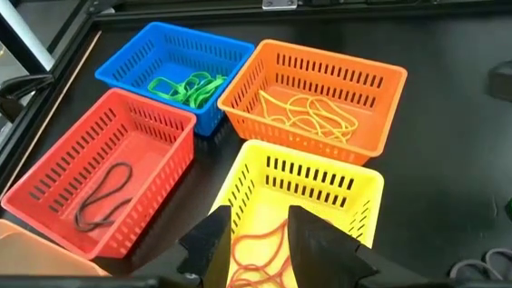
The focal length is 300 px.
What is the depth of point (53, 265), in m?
0.27
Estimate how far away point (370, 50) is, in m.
0.38
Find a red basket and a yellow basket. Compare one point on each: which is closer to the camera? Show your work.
Red basket: pixel (97, 177), depth ~ 31.8 cm
Yellow basket: pixel (306, 196), depth ~ 27.1 cm
Comparison: 27.1 < 31.8
Closer to the camera: yellow basket
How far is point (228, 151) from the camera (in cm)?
32.2
